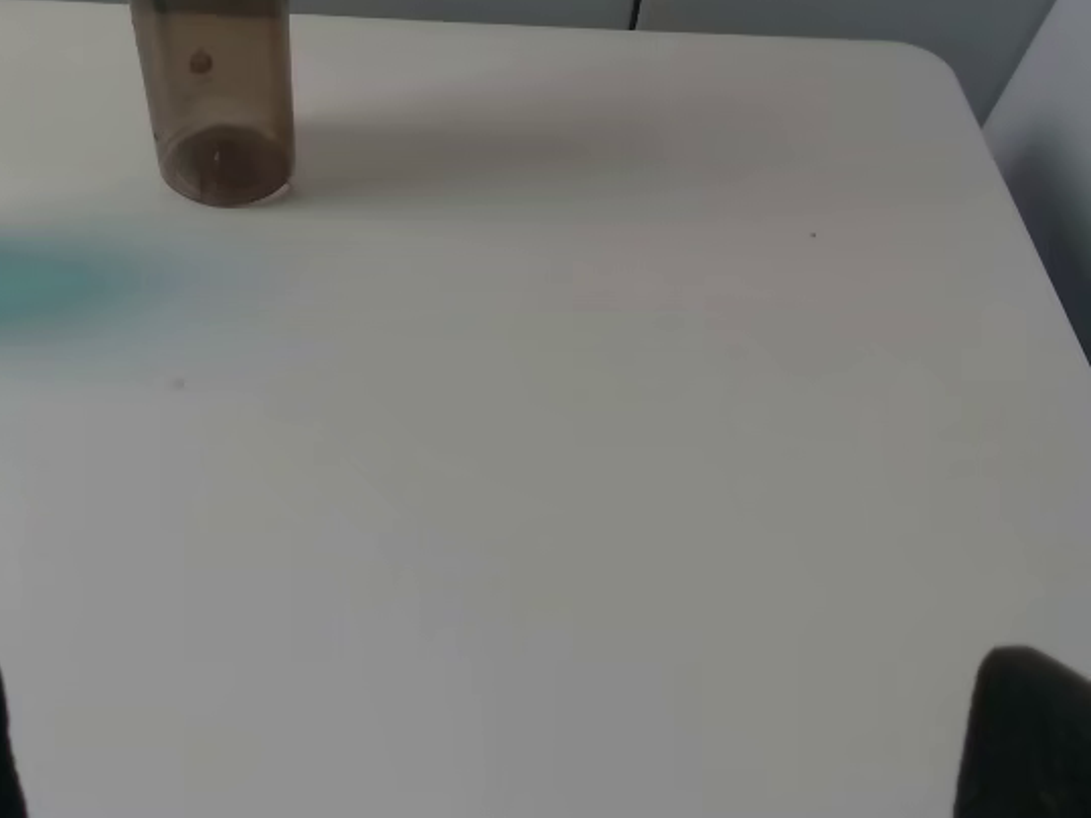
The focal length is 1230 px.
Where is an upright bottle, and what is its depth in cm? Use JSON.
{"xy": [205, 49], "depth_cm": 43.8}
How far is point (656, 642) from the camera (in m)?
0.37
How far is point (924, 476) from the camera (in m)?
0.43
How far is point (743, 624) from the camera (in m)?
0.38
